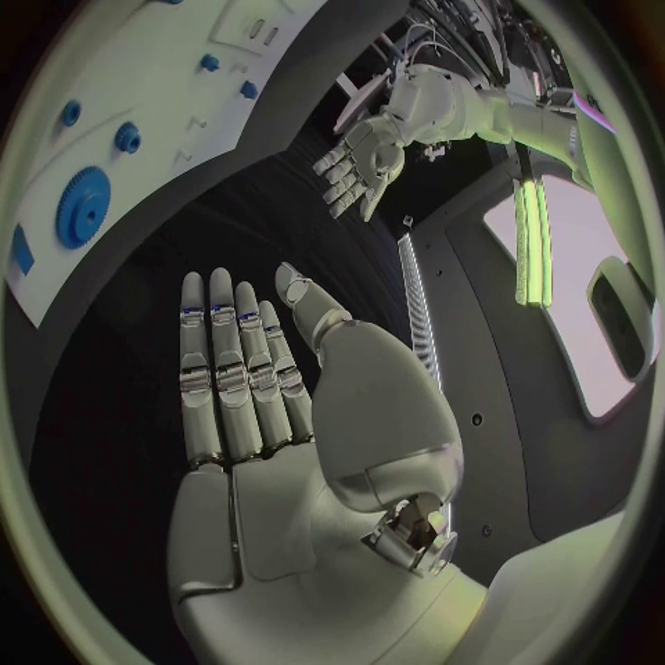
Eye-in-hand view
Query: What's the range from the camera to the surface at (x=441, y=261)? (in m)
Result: 2.01 m.
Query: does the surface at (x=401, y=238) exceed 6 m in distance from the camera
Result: No.
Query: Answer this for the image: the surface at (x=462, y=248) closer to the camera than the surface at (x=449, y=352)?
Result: No.
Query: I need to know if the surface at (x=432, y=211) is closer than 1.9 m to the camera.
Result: No.
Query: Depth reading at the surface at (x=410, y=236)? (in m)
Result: 2.60 m.
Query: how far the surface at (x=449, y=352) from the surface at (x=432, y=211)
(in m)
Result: 1.99 m.
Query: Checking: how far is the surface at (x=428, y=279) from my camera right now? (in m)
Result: 2.05 m.
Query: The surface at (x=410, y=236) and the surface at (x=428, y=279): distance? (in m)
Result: 0.88 m.
